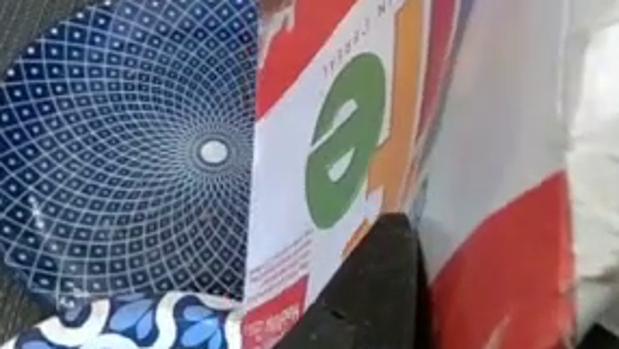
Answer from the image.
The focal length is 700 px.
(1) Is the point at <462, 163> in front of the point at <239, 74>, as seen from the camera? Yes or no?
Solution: Yes
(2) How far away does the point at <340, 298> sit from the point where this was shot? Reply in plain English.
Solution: Roughly 8 cm from the viewpoint.
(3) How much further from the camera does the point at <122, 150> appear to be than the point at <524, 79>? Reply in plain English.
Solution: 27 cm behind.
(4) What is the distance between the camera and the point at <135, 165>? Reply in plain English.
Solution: About 34 cm.
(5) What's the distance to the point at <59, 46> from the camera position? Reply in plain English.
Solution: Roughly 37 cm.
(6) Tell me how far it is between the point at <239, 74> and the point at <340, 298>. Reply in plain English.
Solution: They're about 31 cm apart.
